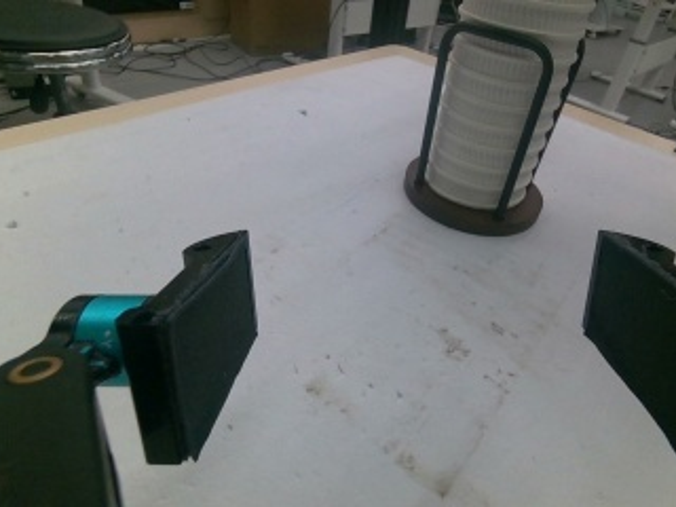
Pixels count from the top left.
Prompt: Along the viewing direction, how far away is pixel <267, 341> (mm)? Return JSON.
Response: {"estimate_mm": 232}

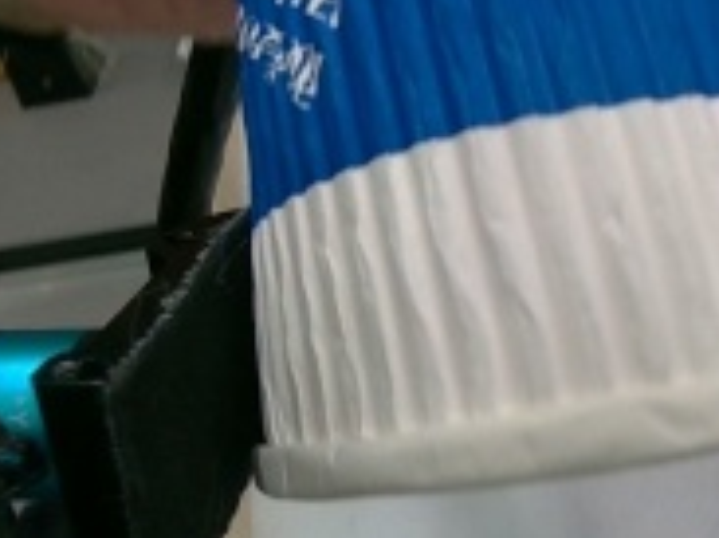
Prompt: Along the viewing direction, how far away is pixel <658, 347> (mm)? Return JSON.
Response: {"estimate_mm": 62}

